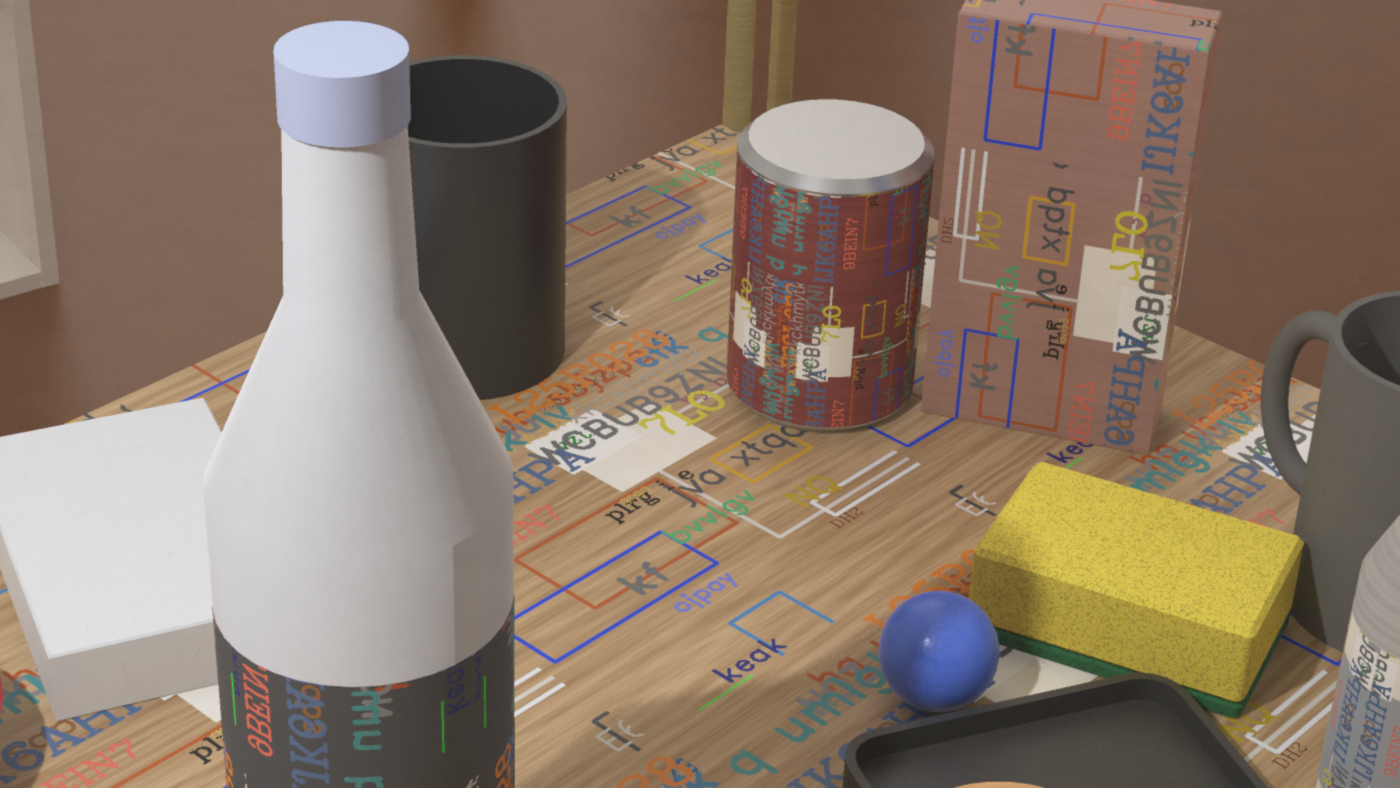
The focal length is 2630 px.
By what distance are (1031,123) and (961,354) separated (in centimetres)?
10.3

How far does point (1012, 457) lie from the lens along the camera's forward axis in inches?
39.53

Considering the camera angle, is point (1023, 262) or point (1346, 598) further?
point (1023, 262)

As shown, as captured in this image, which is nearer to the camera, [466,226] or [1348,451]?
[1348,451]

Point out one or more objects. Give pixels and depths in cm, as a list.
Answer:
- ball (938, 651): 84.8 cm
- sponge (1136, 585): 87.5 cm

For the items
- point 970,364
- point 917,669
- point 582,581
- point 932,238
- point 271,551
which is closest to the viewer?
point 271,551

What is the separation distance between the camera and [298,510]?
2.021 ft

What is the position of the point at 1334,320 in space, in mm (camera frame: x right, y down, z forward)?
(221, -26, 914)

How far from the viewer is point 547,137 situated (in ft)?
3.227

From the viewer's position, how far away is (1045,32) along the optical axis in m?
0.932

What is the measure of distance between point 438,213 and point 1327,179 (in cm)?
218.9

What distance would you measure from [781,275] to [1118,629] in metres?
0.193

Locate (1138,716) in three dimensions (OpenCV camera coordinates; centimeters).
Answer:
(14.5, 10.7, 87.0)

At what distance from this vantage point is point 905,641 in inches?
33.58

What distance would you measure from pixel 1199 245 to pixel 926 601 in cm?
206.9

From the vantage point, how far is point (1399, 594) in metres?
0.762

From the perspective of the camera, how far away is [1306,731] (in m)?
0.871

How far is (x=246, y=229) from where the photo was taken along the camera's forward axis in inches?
110.90
